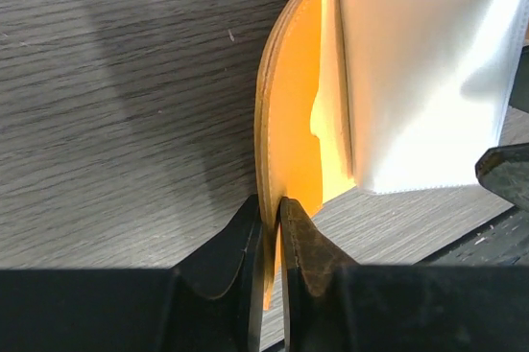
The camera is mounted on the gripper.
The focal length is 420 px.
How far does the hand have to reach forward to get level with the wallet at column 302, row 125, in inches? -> Close to 0.7 inches.
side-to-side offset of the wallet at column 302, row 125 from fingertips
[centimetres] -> 1.2 centimetres right, more or less.
